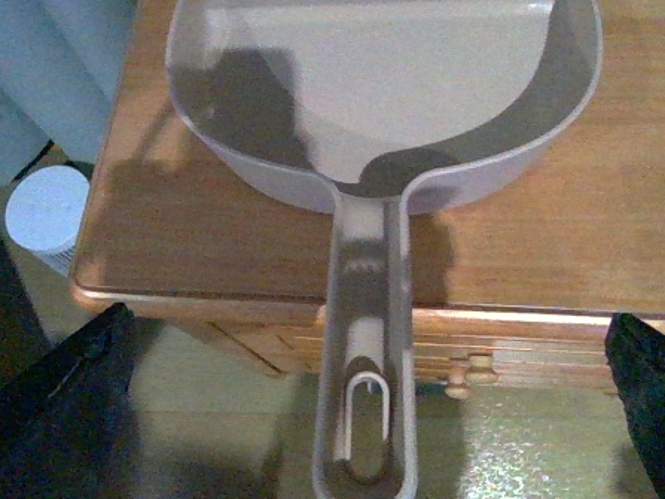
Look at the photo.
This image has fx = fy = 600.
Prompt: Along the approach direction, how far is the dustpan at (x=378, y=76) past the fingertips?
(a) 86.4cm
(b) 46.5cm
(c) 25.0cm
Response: c

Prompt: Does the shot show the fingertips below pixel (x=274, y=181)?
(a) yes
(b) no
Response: a

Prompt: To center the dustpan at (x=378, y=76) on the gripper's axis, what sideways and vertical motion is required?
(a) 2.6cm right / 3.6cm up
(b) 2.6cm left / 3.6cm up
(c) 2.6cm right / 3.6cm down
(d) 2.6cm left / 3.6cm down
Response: c

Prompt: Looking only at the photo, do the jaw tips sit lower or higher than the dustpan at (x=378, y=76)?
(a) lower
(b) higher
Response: a

